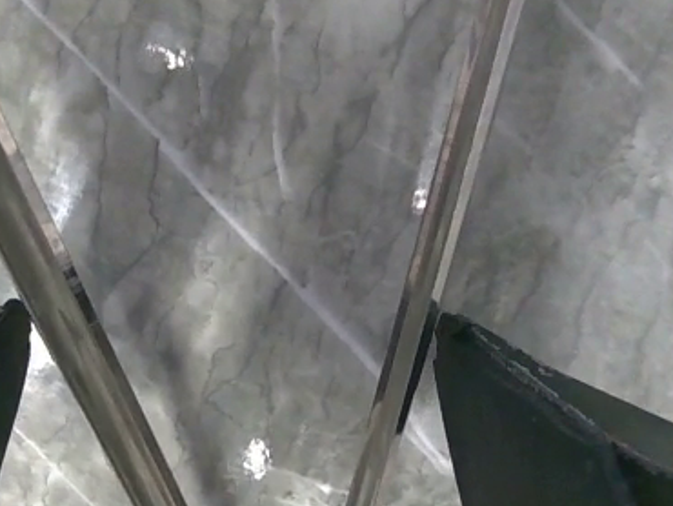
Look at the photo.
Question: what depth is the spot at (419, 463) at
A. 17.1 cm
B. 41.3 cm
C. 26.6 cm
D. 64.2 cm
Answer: A. 17.1 cm

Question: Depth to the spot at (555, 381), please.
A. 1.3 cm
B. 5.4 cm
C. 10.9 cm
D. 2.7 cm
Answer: C. 10.9 cm

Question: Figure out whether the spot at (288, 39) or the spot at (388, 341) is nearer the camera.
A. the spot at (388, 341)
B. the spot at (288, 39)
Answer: B. the spot at (288, 39)

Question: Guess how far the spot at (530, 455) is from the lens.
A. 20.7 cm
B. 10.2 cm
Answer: B. 10.2 cm

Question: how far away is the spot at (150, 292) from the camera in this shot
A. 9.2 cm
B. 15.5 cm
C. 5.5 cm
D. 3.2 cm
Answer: B. 15.5 cm

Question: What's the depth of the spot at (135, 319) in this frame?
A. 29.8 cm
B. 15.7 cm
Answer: B. 15.7 cm

